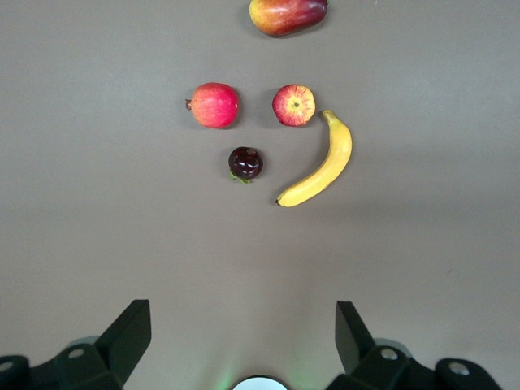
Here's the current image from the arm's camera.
| the red-and-yellow apple seen at x=293, y=101 span across | 0.068 m. |
| the uniformly red round fruit seen at x=214, y=101 span across | 0.088 m. |
| distance from the uniformly red round fruit seen at x=214, y=101 to the banana seen at x=333, y=166 | 0.230 m. |
| viewer distance to the banana seen at x=333, y=166 | 0.554 m. |
| straight-line distance the red-and-yellow mango-like fruit seen at x=277, y=18 to the red-and-yellow apple seen at x=293, y=101 | 0.131 m. |
